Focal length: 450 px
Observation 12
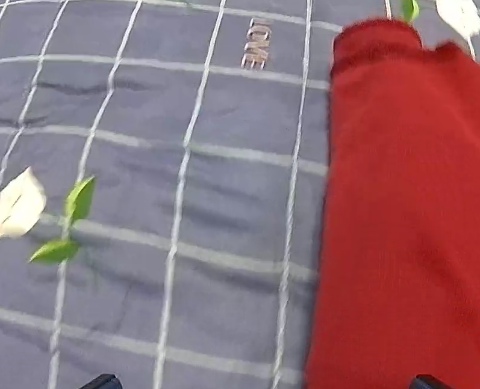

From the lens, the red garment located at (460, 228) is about 8.4 inches away.
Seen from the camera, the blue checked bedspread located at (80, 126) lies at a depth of 12.3 inches.
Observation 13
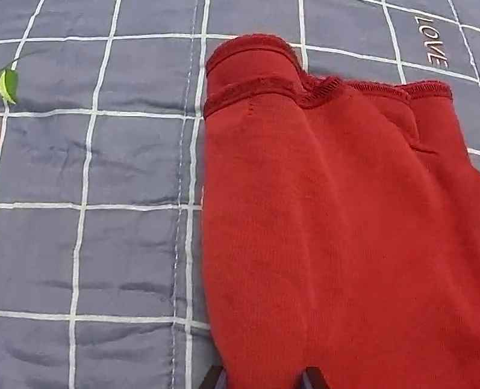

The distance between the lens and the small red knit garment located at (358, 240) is 8.4 inches.
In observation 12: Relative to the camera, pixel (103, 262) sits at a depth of 10.7 inches.
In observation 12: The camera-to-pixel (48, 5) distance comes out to 14.4 inches.
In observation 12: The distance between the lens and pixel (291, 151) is 11.7 inches.
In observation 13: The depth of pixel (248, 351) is 5.9 inches.
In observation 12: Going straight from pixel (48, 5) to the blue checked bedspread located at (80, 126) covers 6.0 inches.
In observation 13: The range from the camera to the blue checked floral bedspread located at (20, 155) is 11.1 inches.
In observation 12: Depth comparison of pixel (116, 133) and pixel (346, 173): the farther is pixel (116, 133).
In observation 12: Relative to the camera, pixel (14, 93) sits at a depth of 13.0 inches.
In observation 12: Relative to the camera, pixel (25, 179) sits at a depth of 11.7 inches.
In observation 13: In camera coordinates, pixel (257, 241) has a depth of 6.9 inches.
